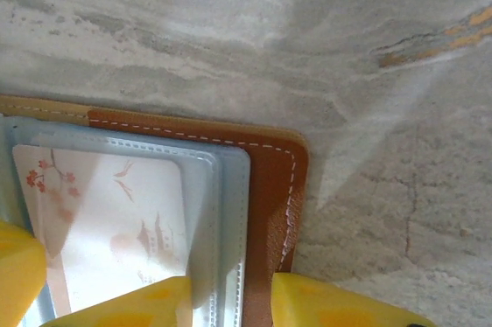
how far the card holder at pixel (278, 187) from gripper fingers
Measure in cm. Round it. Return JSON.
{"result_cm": 3}
